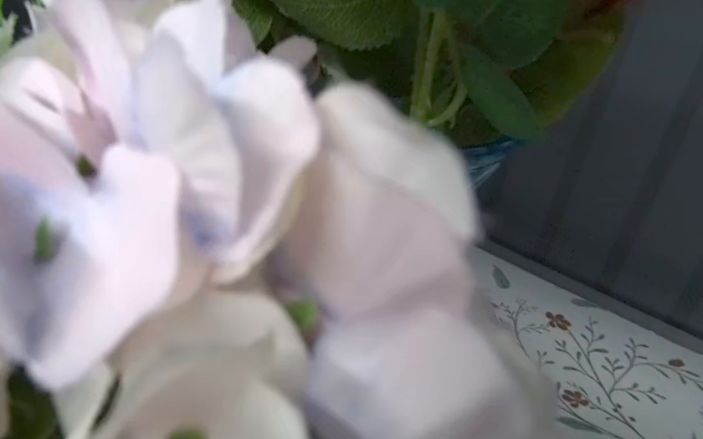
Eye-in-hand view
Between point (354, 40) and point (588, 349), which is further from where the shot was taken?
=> point (588, 349)
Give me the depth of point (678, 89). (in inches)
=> 19.0 in
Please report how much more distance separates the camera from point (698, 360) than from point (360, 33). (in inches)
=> 11.3 in
